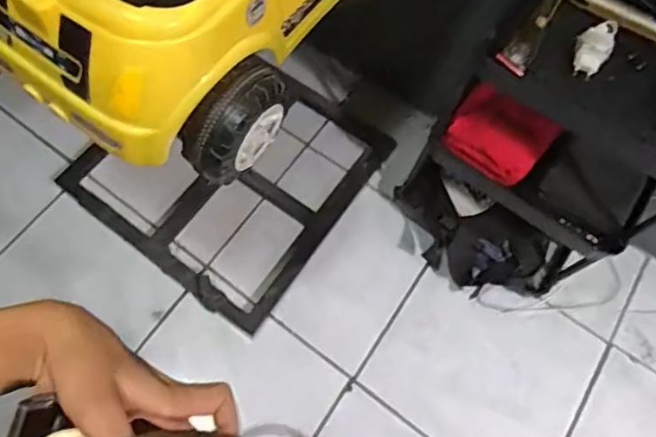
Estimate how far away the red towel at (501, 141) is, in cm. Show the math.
Edge pixels: (456, 107), (538, 161)
Real span ~ 18.0 cm
Apparent span = sqrt((538 - 456)**2 + (161 - 107)**2) = 98 px
Focal length ~ 580 px
Distance from the camera = focal length * real span / apparent span = 580 * 18.0 / 98 = 106.5 cm
